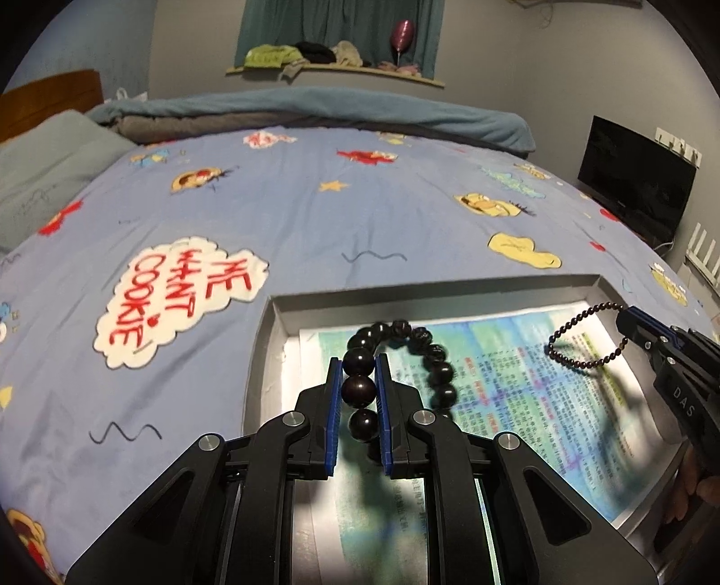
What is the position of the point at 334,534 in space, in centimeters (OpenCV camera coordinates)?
(-1.1, 10.6, 9.0)

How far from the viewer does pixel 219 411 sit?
5.11 inches

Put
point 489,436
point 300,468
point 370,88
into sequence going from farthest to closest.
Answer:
1. point 370,88
2. point 489,436
3. point 300,468

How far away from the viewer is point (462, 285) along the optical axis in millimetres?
177

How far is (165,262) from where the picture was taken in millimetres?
215

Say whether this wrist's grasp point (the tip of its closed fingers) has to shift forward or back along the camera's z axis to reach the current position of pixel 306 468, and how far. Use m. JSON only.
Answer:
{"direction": "back", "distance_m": 0.069}

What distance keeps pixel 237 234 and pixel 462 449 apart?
0.28 metres

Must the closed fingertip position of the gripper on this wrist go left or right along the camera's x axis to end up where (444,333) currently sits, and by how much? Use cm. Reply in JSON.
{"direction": "right", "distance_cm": 5.9}

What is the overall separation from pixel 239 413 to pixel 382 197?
0.32 meters

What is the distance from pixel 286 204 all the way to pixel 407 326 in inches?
9.37

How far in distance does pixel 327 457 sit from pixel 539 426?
143mm

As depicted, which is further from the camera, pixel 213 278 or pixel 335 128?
pixel 335 128

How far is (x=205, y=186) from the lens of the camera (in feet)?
1.19

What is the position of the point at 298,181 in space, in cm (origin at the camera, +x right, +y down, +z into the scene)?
(-9.5, -17.8, 39.2)

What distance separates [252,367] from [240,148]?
61.2cm

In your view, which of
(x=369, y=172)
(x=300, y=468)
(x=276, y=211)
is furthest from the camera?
(x=369, y=172)

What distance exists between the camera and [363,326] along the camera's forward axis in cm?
17.8

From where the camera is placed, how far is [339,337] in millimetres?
173

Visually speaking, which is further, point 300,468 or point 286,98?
point 286,98

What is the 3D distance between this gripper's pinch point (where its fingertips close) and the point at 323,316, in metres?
0.05

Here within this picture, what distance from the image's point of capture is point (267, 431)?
0.222ft

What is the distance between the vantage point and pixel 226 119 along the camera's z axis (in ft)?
2.26

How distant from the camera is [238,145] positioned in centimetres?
55.9

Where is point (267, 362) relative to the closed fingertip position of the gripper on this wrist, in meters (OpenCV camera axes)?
(-0.049, 0.000, 0.010)

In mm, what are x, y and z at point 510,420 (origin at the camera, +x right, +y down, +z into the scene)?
(90, 74, 136)

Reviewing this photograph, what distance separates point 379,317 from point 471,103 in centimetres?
242.3
